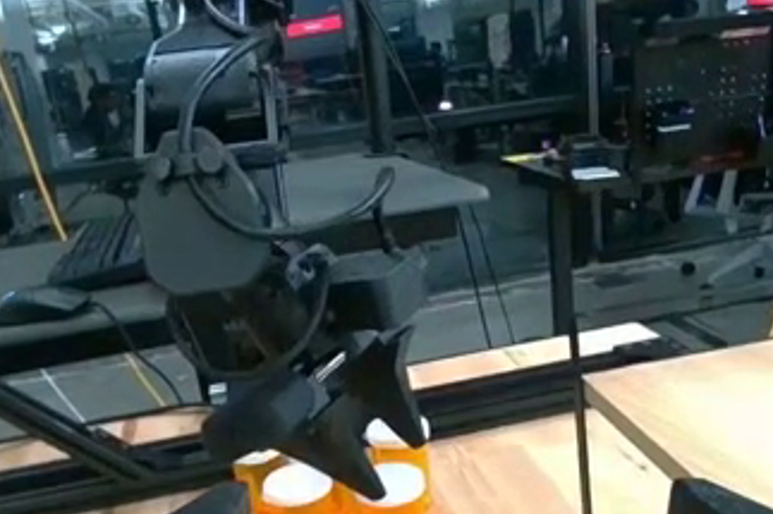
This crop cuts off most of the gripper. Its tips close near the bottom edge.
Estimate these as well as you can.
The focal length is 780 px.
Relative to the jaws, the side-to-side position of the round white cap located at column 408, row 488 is 0.4 cm to the left.
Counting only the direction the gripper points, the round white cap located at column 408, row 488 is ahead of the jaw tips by 33.8 cm.
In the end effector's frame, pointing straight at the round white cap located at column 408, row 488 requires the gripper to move down.
